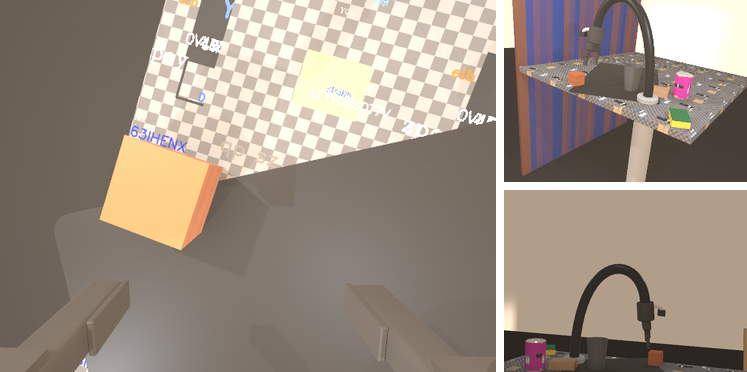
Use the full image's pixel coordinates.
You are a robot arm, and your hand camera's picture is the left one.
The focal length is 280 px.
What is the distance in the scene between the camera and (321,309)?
206 millimetres

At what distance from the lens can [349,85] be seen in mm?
200

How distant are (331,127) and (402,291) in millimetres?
128

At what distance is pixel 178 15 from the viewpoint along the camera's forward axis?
0.674ft

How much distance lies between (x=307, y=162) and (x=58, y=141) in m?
1.039

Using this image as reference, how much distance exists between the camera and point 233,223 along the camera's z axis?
20.8 cm

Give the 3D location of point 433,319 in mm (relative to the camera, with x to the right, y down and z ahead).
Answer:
(131, 95, 202)

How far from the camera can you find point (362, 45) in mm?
199

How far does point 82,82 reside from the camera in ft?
3.072

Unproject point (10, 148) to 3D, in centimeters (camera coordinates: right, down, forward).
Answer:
(-85.7, -13.6, 96.1)

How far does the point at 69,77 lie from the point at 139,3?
342 millimetres

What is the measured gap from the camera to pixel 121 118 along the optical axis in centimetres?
93.2

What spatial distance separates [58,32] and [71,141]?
1.218ft

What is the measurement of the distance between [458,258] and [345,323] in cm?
9.0

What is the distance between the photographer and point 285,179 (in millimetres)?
204

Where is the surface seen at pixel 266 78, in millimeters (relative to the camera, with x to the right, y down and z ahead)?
(13, -77, 203)

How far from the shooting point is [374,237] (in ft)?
0.663

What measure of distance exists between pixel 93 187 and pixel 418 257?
1000 millimetres
